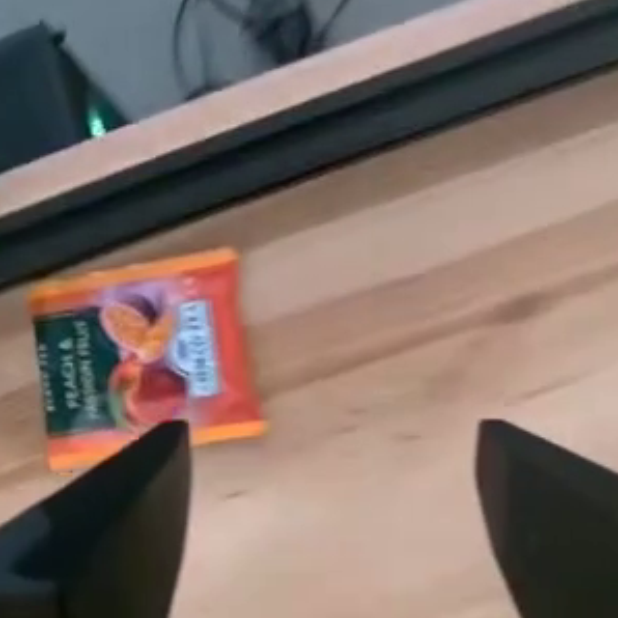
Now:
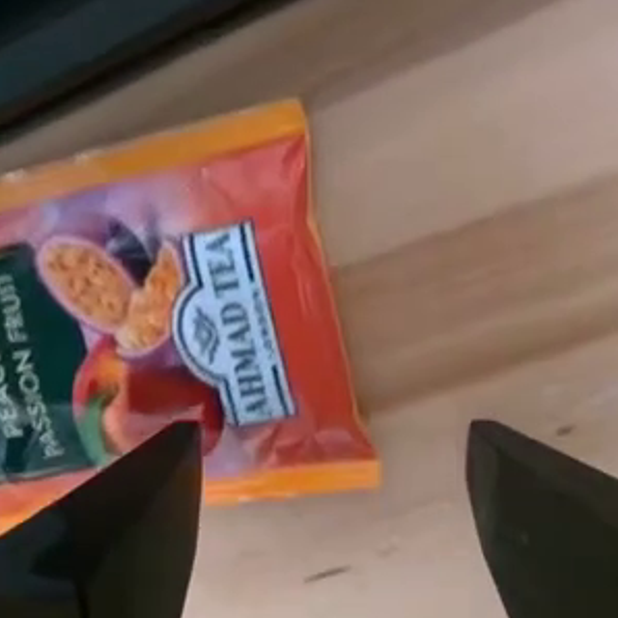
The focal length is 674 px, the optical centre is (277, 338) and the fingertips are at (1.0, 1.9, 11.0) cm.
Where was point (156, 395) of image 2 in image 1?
[154, 383]
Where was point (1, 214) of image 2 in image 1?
[85, 291]
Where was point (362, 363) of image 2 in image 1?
[259, 372]
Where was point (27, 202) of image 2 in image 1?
[100, 286]
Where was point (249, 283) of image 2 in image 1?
[205, 327]
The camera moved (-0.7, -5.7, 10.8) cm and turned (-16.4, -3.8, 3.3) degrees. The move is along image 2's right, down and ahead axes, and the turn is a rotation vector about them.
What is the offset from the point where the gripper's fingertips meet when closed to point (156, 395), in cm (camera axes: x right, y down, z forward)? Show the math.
Match in image 1: (154, 383)
Lens distortion: small
Corrected for the turn = (154, 383) rotated by (16.4, 3.8, -3.3) degrees = (195, 194)
Parallax in y = 194 − 395 = -201 px
Pixels from centre = 194 − 338 = -144 px
Depth = (focal length × move down − pixels from centre × move ahead) / parallax = (674 × (-5.7) − (-144) × 10.8) / (-201) = (-3841.8 − (-1555.2)) / (-201) = -2286.6 / (-201) = 11.4 cm
Right of the camera = (x − centre x) × depth / focal length = (156 − 277) × 11.4 / 674 = -2.0 cm
Down from the camera = (y − centre y) × depth / focal length = (395 − 338) × 11.4 / 674 = 1.0 cm
From the fingertips = (right, down, depth) − fingertips = (-2.0, 1.0, 11.4) − (1.0, 1.9, 11.0) = (-3.0, -0.9, 0.4) cm
Would closing now pinch that exact spot? maybe
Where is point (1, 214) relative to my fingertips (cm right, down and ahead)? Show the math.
Match in image 1: (85, 291)
Lens distortion: small
Corrected for the turn = (85, 291) rotated by (16.4, 3.8, -3.3) degrees = (114, 101)
Parallax in x = 114 − 1 = 113 px
Pixels from centre = 114 − 277 = -163 px
Depth = (focal length × move right − pixels from centre × move ahead) / parallax = (674 × (-0.7) − (-163) × 10.8) / 113 = (-471.8 − (-1760.4)) / 113 = 1288.6 / 113 = 11.4 cm
Right of the camera = (x − centre x) × depth / focal length = (1 − 277) × 11.4 / 674 = -4.7 cm
Down from the camera = (y − centre y) × depth / focal length = (214 − 338) × 11.4 / 674 = -2.1 cm
From the fingertips = (right, down, depth) − fingertips = (-4.7, -2.1, 11.4) − (1.0, 1.9, 11.0) = (-5.7, -4.0, 0.4) cm
Would closing now pinch that exact spot? no
